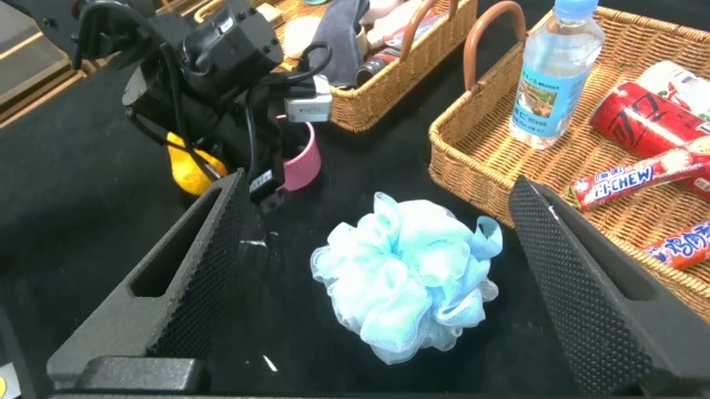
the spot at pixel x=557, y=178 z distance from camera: 401 mm
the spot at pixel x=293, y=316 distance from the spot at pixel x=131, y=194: 314 mm
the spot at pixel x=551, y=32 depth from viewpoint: 321 mm
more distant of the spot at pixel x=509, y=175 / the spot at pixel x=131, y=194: the spot at pixel x=131, y=194
